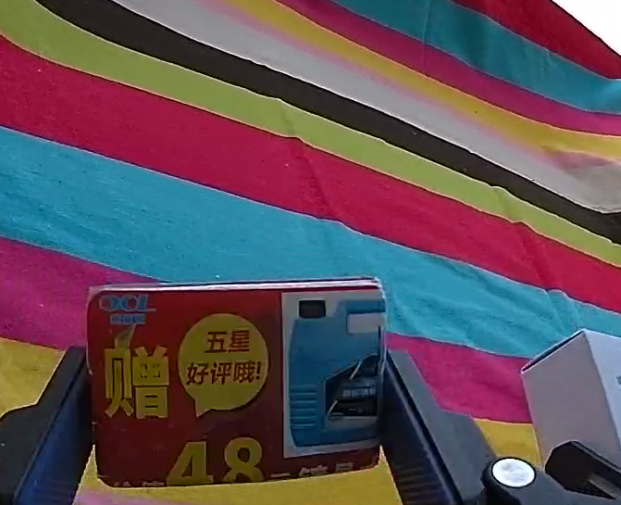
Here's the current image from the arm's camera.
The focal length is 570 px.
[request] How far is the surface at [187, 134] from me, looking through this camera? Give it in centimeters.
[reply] 28.4 cm.
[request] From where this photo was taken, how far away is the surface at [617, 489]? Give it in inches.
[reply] 5.9 in.
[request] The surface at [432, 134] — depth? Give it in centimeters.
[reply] 44.9 cm.
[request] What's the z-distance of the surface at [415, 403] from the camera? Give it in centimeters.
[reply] 9.8 cm.
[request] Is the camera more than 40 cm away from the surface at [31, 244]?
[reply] No.
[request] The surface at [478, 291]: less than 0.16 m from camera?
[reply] No.
